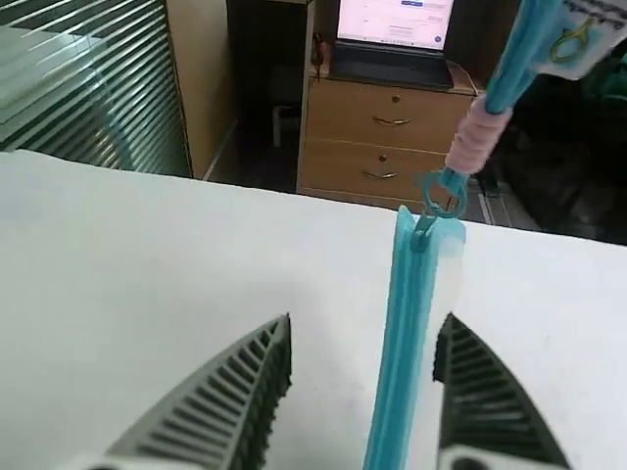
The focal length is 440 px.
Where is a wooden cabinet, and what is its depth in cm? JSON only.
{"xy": [387, 138], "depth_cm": 145.0}
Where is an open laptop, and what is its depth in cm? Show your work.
Pixel: (397, 28)
Opposite edges: (335, 45), (443, 45)
Apparent size = 443 - 335 = 108 px
True size ≈ 36.3 cm
Depth = focal length * true size / apparent size = 440 * 36.3 / 108 = 147.9 cm
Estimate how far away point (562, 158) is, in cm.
213.5
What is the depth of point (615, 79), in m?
1.827
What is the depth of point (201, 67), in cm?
140.9
